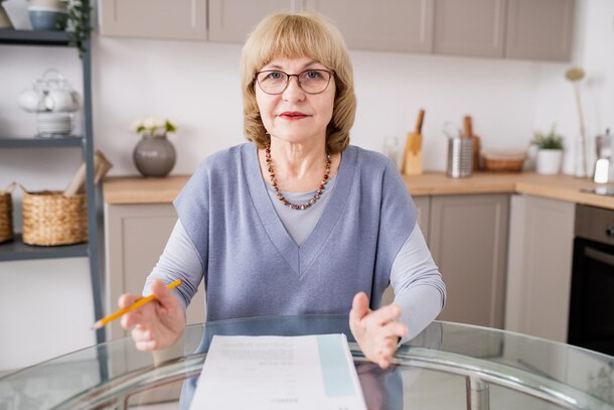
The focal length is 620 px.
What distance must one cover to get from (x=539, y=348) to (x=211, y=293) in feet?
2.42

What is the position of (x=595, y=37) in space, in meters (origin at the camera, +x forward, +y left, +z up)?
(3.26, -1.52, 0.88)

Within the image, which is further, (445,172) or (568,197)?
(445,172)

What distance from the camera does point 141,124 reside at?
2821 mm

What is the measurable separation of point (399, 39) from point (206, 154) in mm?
1093

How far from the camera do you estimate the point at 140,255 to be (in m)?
2.54

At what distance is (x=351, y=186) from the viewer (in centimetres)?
151

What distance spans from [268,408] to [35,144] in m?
1.95

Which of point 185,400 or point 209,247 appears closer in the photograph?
point 185,400

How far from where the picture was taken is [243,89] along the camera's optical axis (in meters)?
1.52

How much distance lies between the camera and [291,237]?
1.45 meters

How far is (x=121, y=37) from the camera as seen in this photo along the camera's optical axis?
2.77 m

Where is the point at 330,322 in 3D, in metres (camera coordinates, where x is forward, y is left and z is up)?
(1.32, -0.05, -0.25)

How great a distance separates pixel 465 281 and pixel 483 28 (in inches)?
50.5

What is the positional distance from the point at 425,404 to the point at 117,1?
6.92ft

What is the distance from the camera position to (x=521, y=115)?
367cm

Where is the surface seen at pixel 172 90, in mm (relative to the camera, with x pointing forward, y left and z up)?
(2990, 648, 553)

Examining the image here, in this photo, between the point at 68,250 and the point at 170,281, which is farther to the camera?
the point at 68,250

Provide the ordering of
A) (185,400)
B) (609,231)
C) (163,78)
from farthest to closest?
(163,78) → (609,231) → (185,400)

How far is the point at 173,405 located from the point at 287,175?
68 centimetres

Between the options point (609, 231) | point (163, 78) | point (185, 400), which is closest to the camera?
point (185, 400)

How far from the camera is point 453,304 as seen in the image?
3027 millimetres

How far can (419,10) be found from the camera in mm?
3009
